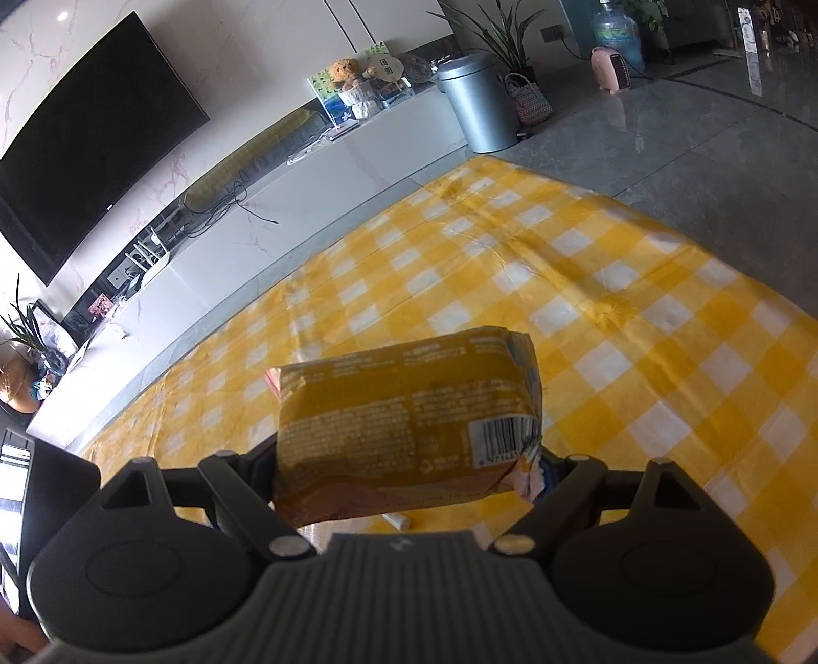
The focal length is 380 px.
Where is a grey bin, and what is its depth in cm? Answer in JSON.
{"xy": [478, 104], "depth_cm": 124.7}
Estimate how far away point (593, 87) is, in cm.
150.2
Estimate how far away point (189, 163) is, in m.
1.387
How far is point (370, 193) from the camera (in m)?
1.547
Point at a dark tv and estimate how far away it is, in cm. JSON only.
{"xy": [97, 173], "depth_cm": 113.7}
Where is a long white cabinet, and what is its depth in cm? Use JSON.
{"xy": [307, 204], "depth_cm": 148.1}
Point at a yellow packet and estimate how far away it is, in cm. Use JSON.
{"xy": [404, 424], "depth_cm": 10.3}
